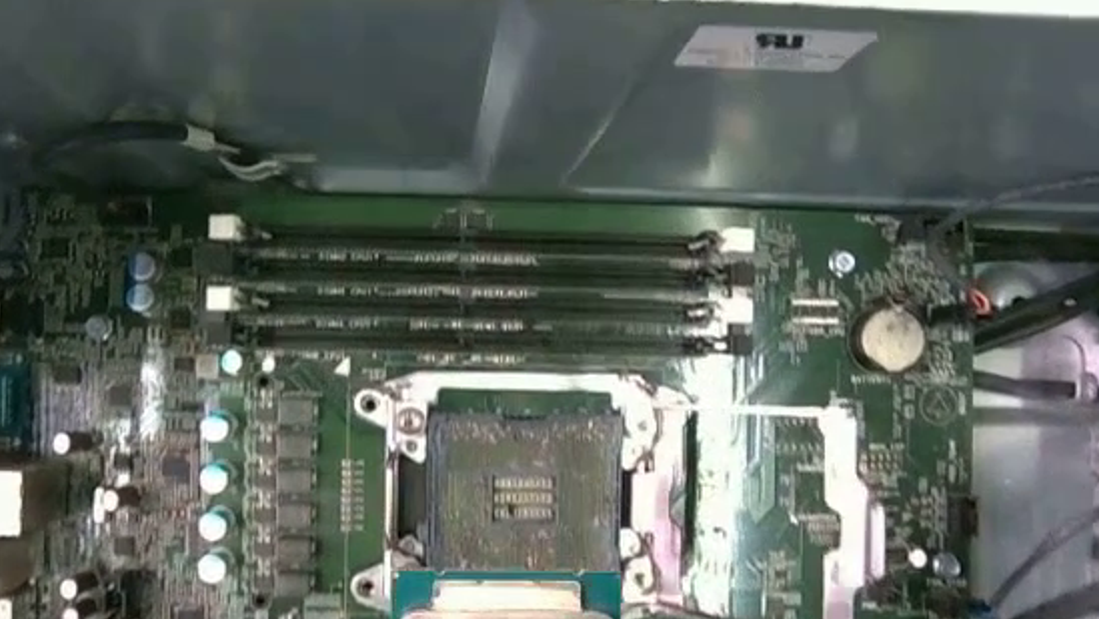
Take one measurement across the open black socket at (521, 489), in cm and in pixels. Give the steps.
Actual span ≈ 5.9 cm
Opposite edges: (426, 488), (622, 492)
Apparent span = sqrt((622 - 426)^2 + (492 - 488)^2) = 196 px
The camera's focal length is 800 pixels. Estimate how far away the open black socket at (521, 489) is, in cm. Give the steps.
Depth = focal length * actual span / apparent span = 800 * 5.9 / 196 = 24.1 cm
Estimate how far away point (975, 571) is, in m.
0.258
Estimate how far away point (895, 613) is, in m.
0.248
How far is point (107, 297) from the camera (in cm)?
23.9
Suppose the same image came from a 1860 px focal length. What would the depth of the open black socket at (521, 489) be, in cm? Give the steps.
Depth = focal length * actual span / apparent span = 1860 * 5.9 / 196 = 56.0 cm
